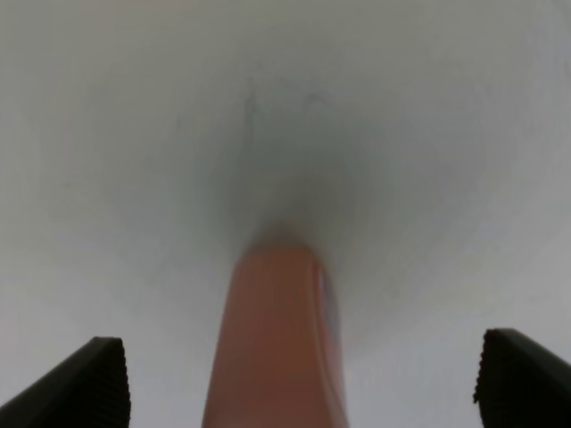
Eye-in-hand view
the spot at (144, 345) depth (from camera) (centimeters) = 17.4
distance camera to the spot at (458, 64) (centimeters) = 14.4
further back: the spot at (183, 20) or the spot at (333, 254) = spot at (333, 254)
